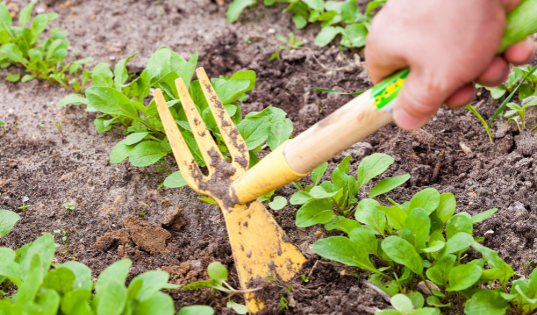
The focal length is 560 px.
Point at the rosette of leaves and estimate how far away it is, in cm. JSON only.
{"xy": [149, 122], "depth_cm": 48.9}
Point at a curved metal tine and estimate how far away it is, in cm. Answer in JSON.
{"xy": [225, 125], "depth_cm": 42.3}
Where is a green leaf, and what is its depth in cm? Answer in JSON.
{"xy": [343, 253], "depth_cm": 38.4}
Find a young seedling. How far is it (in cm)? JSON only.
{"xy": [341, 192], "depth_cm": 41.9}
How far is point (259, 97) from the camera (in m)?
0.574
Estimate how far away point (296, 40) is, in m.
0.645
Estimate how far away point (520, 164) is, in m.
0.457
